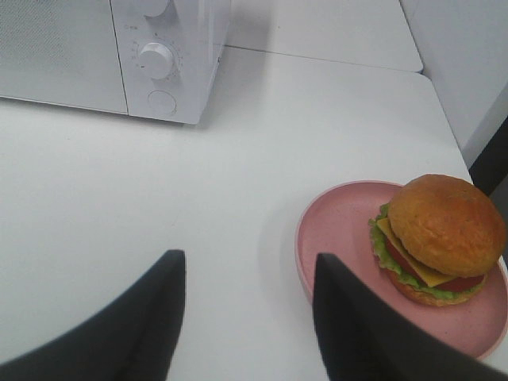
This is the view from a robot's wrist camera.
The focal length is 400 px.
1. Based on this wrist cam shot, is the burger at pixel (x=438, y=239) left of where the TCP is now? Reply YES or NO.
NO
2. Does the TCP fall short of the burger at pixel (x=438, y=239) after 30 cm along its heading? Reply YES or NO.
NO
